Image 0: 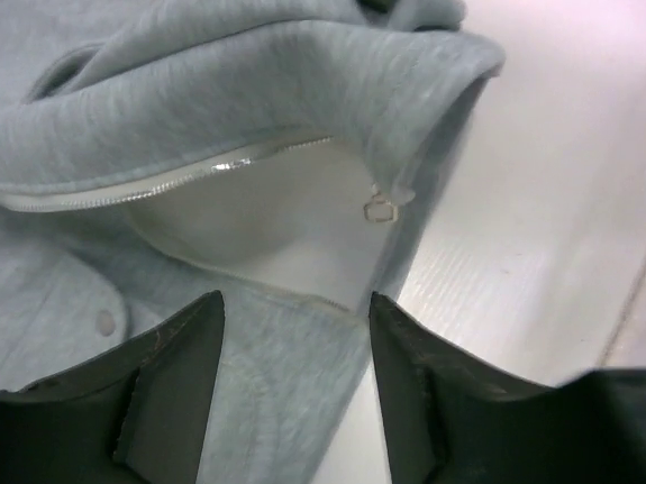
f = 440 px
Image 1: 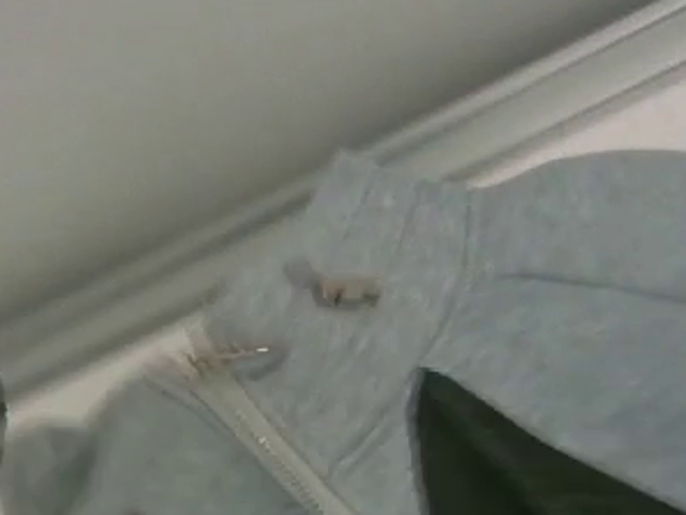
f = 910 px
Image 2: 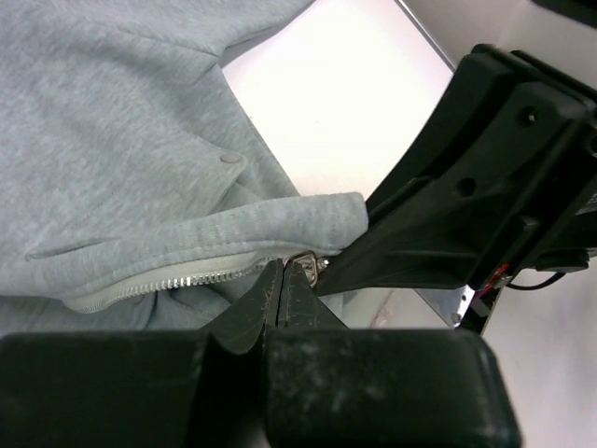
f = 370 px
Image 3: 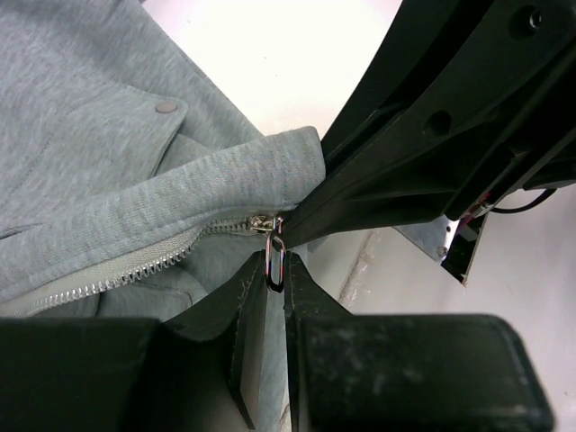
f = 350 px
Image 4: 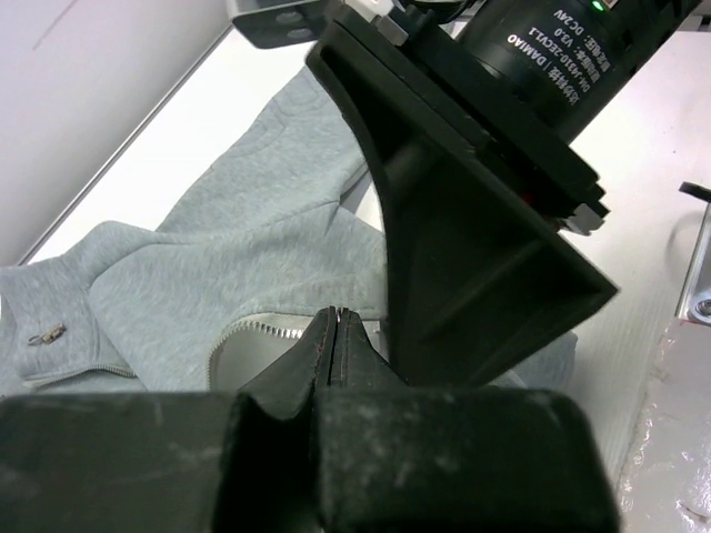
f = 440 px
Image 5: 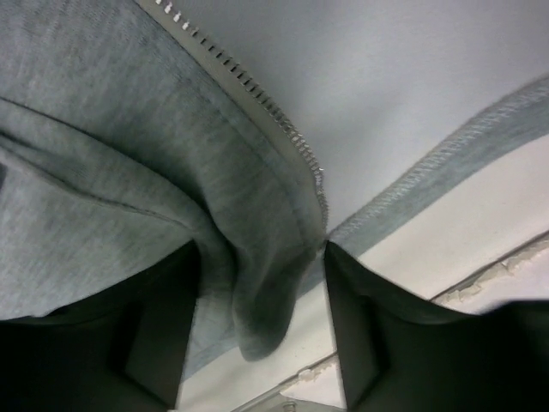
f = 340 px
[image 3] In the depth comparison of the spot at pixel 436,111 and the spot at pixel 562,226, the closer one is the spot at pixel 436,111.
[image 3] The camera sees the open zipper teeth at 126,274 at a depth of 12.4 cm.
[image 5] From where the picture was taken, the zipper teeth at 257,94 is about 10.6 cm away.
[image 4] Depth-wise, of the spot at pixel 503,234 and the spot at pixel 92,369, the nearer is the spot at pixel 503,234.
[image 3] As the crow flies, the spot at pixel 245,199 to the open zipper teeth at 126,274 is 5.1 cm.
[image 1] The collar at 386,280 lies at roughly 46.5 cm from the camera.
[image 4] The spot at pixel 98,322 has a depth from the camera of 41.8 cm.
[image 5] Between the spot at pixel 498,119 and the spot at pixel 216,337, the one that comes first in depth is the spot at pixel 498,119.
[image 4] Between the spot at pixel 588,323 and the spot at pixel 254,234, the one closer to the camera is the spot at pixel 588,323.
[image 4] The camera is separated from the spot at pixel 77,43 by 61.0 cm.
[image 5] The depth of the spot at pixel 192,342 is 18.0 cm.
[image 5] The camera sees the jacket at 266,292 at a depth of 14.6 cm.
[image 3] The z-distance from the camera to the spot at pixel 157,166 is 25.1 cm.
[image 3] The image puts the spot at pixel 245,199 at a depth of 13.7 cm.
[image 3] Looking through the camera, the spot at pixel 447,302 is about 36.9 cm away.
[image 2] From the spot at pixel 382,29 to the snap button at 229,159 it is 31.7 cm.
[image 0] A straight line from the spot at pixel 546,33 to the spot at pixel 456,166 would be 15.2 cm long.
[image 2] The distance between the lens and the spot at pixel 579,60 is 13.4 cm.
